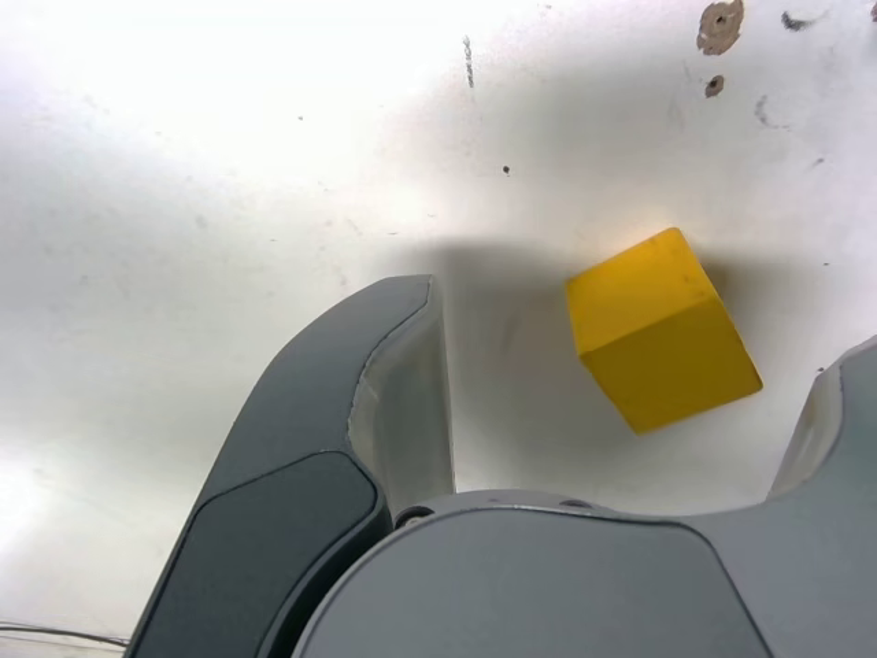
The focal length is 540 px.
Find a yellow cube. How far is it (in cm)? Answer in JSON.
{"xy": [659, 343], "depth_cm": 14.7}
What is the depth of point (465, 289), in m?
0.19
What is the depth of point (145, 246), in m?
0.19
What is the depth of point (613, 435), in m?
0.23
